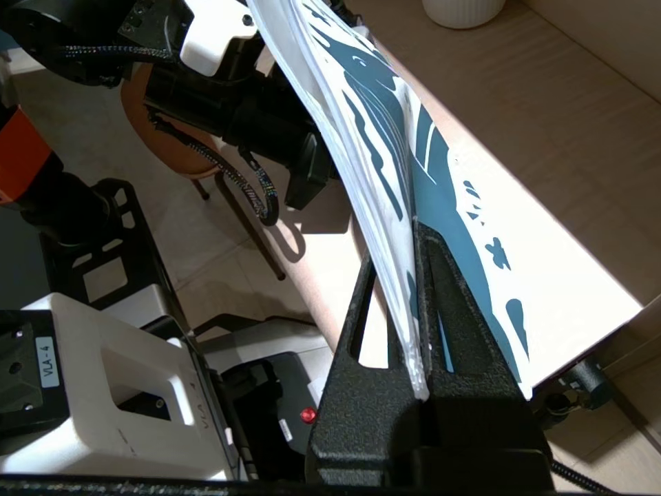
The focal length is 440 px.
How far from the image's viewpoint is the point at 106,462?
0.338 metres

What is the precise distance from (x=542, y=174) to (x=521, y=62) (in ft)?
0.440

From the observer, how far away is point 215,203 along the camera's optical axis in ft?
4.723

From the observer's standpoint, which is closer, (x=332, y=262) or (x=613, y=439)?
(x=332, y=262)

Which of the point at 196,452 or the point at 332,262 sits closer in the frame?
the point at 332,262

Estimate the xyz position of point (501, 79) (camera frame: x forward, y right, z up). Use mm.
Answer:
(422, 170, 166)

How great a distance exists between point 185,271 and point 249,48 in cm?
117.7

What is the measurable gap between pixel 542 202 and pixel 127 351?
407 millimetres

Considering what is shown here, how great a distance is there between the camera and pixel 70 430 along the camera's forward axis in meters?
0.313

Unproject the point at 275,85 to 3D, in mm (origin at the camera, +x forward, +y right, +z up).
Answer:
(308, -36, 111)

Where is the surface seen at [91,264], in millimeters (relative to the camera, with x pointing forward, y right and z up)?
(673, -343, -25)

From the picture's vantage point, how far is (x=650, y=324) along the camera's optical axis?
28.1cm

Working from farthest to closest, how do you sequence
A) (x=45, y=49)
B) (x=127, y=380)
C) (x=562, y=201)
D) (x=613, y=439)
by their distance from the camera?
(x=613, y=439), (x=127, y=380), (x=562, y=201), (x=45, y=49)

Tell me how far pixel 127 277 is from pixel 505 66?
1.799ft

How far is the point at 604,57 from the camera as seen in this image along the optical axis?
39.6cm

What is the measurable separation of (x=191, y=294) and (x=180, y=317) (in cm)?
73.0

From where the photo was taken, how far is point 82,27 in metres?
0.272

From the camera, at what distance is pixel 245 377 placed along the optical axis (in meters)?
0.924

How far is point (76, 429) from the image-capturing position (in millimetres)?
314

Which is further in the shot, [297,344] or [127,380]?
[297,344]

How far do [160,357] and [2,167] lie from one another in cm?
28.2

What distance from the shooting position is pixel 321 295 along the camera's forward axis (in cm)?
37.8

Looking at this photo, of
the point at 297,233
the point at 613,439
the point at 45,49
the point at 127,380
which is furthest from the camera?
the point at 613,439
